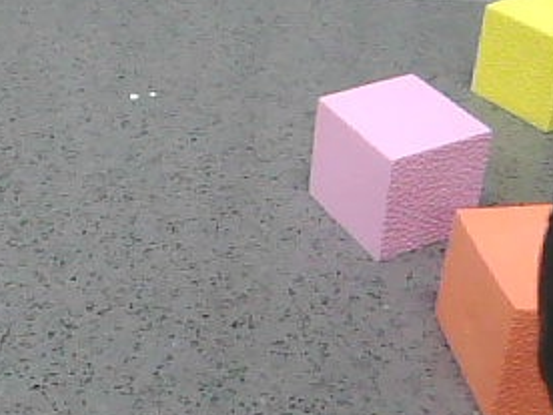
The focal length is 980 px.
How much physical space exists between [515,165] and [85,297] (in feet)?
0.841

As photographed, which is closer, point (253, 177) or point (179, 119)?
point (253, 177)

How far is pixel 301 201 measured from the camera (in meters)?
0.521

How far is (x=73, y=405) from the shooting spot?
1.314 ft

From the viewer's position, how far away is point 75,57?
2.078 ft

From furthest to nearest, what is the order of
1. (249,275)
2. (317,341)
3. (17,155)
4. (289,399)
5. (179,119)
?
(179,119) > (17,155) > (249,275) > (317,341) > (289,399)

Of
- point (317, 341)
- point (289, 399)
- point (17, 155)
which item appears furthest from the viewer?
point (17, 155)

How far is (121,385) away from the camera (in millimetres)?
410

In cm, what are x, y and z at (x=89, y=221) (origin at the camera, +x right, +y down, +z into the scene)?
(-9.4, 0.7, 49.4)

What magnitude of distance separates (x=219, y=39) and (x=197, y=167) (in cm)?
15.9

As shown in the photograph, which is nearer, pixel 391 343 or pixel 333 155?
pixel 391 343

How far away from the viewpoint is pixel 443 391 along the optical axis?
42.2 cm

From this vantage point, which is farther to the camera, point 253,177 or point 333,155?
point 253,177

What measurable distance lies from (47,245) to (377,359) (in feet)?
0.545

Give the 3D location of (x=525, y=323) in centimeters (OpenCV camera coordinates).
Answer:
(9.1, 4.1, 37.6)

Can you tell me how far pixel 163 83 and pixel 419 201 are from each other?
20.9cm

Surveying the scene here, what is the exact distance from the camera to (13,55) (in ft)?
2.060

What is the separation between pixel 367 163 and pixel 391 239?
0.131ft

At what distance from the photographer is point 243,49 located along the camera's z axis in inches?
25.85

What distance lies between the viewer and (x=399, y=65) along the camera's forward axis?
65.2 cm

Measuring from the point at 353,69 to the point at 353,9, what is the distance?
0.315 ft

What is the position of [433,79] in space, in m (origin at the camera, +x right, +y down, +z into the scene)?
(0.102, -0.083, 0.640)

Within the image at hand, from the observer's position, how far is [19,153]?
1.766 feet
